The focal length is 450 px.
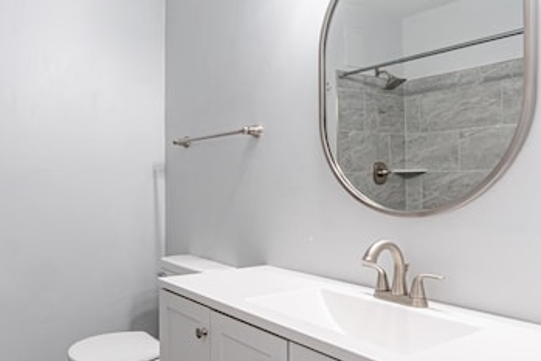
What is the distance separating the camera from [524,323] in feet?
3.79

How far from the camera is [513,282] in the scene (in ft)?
3.89

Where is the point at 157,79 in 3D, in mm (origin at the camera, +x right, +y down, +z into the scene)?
(-651, -574, 2481)

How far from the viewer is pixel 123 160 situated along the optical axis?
2.35 m

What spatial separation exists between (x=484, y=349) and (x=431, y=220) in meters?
0.43

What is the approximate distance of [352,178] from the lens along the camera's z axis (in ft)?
5.01

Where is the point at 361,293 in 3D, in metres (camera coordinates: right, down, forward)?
(0.26, 0.34, 1.38)

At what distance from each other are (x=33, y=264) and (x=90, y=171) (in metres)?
0.54

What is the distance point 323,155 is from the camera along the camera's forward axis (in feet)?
5.35

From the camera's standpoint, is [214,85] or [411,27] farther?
[214,85]

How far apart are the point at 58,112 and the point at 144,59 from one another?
587 millimetres

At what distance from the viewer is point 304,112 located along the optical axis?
1701 millimetres

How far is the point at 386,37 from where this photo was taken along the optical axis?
1484 millimetres

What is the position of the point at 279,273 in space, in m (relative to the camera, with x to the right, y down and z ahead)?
(0.02, 0.34, 1.66)

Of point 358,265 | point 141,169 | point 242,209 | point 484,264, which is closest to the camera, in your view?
point 484,264

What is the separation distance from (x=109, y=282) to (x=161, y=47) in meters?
1.35

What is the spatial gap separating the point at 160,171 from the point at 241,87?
800 millimetres

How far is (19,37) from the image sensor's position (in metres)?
2.00

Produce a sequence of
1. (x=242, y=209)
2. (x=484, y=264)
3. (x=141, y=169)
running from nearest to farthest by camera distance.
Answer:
(x=484, y=264) < (x=242, y=209) < (x=141, y=169)

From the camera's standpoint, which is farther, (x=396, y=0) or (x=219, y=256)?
(x=219, y=256)

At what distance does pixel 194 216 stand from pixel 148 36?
3.46 feet

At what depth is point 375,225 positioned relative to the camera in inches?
57.4
